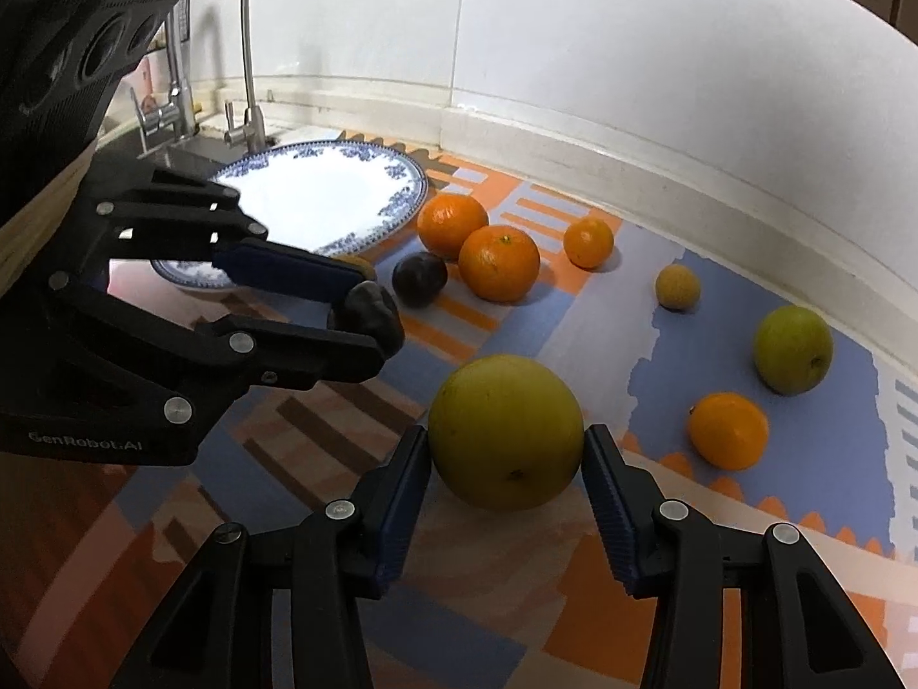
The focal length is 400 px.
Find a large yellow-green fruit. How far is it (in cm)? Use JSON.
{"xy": [505, 432], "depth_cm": 10.2}
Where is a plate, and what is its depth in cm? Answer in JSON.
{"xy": [326, 193], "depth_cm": 26.7}
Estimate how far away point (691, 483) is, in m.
0.144
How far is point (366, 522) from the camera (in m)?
0.072
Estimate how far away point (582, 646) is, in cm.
9.6
